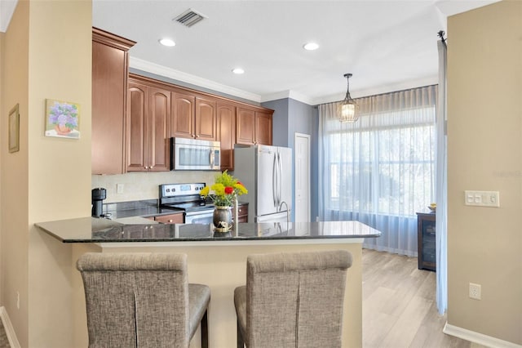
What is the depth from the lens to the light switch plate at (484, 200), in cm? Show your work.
Edges: (464, 198), (499, 199)
Actual size across the line of sight ≈ 27.0 cm
Size in the image = sqrt((499 - 464)^2 + (199 - 198)^2) = 35 px
Focal length ≈ 290 px
Depth = focal length * actual size / size in the image = 290 * 27.0 / 35 = 223.7 cm
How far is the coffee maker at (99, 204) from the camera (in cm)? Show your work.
Edges: (98, 187), (98, 217)
Actual size across the line of sight ≈ 29.9 cm
Size in the image = 217 - 187 = 30 px
Depth = focal length * actual size / size in the image = 290 * 29.9 / 30 = 289.0 cm
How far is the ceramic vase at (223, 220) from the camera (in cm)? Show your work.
Edges: (222, 206), (222, 232)
Actual size across the line of sight ≈ 14.5 cm
Size in the image = 232 - 206 = 26 px
Depth = focal length * actual size / size in the image = 290 * 14.5 / 26 = 161.7 cm
